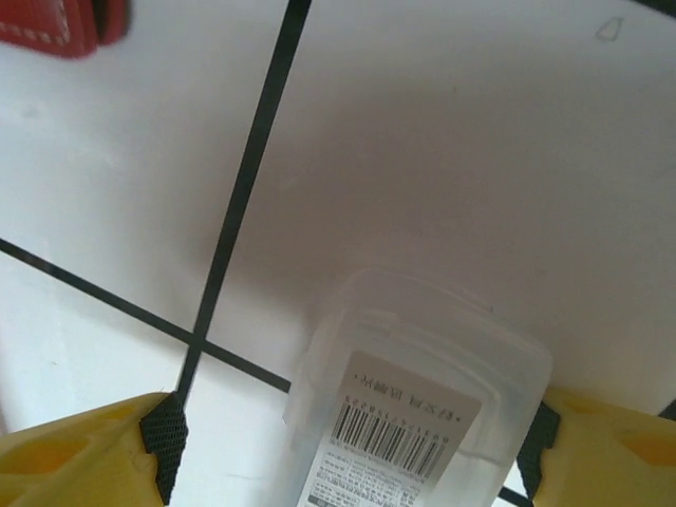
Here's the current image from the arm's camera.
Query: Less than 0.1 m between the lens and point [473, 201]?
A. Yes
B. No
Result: A
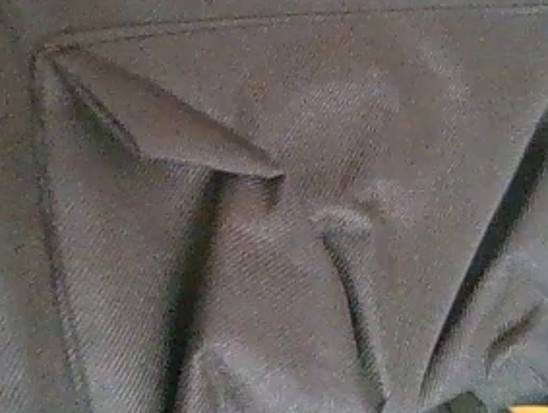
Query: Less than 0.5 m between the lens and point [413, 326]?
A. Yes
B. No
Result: A
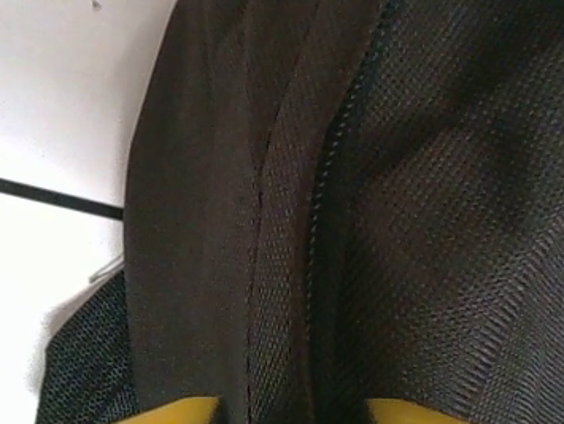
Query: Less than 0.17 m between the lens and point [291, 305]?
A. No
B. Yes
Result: B
